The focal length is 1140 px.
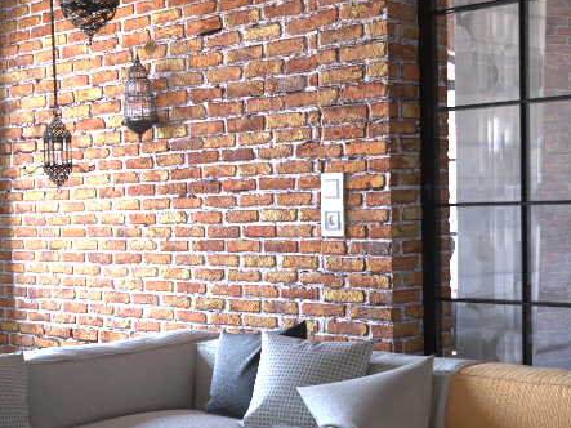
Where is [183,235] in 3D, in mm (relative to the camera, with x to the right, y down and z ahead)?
(-476, 102, 5376)

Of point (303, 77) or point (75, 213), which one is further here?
point (75, 213)

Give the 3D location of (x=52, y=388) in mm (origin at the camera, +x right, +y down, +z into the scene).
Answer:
(-886, 664, 4326)

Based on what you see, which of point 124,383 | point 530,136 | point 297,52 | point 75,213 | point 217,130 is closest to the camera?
point 530,136

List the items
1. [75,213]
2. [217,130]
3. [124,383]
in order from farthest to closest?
1. [75,213]
2. [217,130]
3. [124,383]

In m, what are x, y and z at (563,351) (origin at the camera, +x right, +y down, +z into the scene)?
(1.02, 0.50, 4.14)

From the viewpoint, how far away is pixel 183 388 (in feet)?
15.5

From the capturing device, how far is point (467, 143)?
4.44m

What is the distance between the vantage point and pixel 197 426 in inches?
162

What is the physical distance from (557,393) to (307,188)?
1614mm

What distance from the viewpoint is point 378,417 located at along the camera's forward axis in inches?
146

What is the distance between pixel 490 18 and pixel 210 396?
180cm

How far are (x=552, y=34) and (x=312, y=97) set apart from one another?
1047 mm

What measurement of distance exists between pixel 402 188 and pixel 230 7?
1219 millimetres

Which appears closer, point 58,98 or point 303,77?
point 303,77

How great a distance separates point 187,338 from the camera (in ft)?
16.0

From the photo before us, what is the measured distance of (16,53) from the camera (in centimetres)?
637

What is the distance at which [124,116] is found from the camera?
17.9 feet

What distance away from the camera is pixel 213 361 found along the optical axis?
15.4 feet

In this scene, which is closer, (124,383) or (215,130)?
(124,383)

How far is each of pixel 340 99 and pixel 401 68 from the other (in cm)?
28

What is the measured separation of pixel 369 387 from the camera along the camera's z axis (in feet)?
12.5

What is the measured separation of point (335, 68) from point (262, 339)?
3.73 feet
